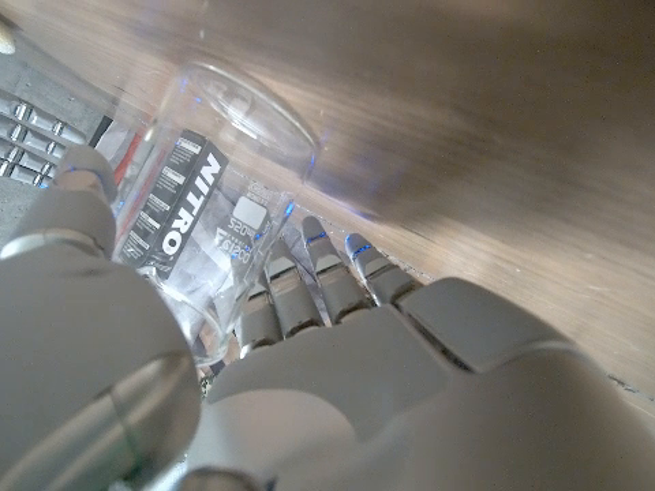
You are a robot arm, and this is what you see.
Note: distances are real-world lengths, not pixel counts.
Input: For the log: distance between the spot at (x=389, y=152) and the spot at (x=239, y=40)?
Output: 56 mm
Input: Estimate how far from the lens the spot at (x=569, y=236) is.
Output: 95 mm
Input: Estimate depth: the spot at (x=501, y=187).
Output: 90 mm
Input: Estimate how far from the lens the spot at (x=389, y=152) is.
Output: 105 mm
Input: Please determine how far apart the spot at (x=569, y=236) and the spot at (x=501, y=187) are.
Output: 25 mm
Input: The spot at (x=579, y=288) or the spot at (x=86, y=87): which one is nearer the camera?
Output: the spot at (x=579, y=288)
